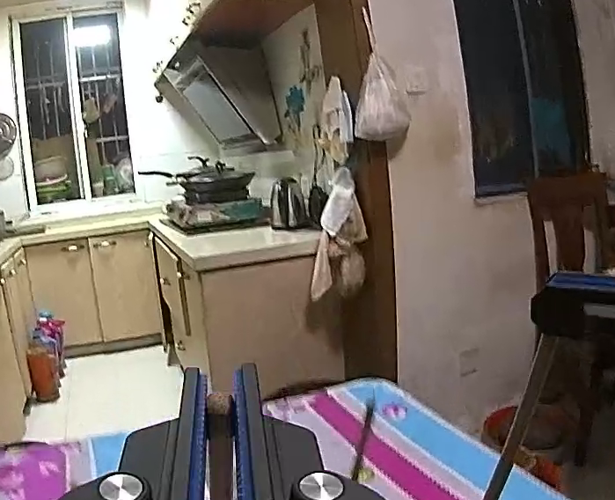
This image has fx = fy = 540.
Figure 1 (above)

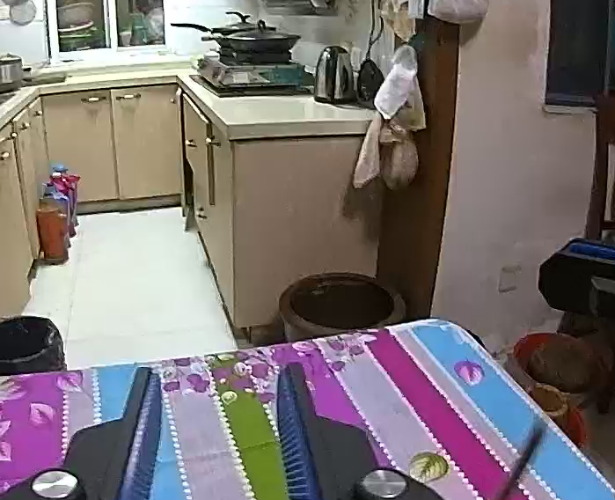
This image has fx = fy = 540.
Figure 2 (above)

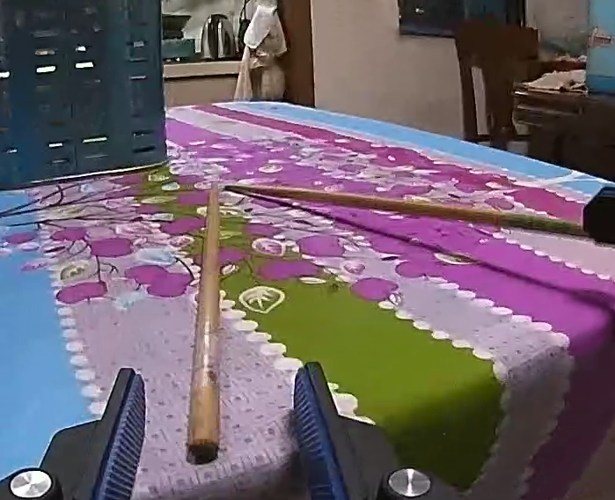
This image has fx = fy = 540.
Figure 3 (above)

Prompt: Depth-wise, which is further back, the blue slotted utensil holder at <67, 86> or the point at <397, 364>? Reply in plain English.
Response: Farther: the blue slotted utensil holder at <67, 86>

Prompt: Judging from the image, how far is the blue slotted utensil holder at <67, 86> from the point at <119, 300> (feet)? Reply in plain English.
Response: Roughly 0.8 feet.

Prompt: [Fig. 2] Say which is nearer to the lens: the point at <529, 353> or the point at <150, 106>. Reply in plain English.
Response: It's the point at <529, 353>.

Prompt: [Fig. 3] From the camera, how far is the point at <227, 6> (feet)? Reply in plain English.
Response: 7.1 feet or so.

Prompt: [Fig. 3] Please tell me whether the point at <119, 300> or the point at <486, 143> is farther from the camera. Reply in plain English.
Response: The point at <486, 143> is further away.

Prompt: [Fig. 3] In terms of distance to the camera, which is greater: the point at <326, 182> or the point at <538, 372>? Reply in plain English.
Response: The point at <326, 182>, it's more distant.

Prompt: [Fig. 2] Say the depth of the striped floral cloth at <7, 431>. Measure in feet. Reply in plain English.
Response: 1.6 feet or so.

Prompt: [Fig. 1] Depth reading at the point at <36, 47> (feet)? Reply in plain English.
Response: Its depth is about 10.3 feet.

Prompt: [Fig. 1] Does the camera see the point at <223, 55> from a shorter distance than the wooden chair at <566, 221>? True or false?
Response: False

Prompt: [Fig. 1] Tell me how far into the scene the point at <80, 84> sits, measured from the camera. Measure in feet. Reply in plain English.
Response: 11.0 feet from the camera.

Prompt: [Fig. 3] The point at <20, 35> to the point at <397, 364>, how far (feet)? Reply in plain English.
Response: roughly 1.1 feet

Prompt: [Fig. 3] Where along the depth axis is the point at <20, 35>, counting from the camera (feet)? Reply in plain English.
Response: The point at <20, 35> sits about 1.0 feet away.

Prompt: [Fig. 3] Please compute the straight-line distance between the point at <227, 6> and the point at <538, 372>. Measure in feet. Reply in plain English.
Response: I'd say 7.7 feet.

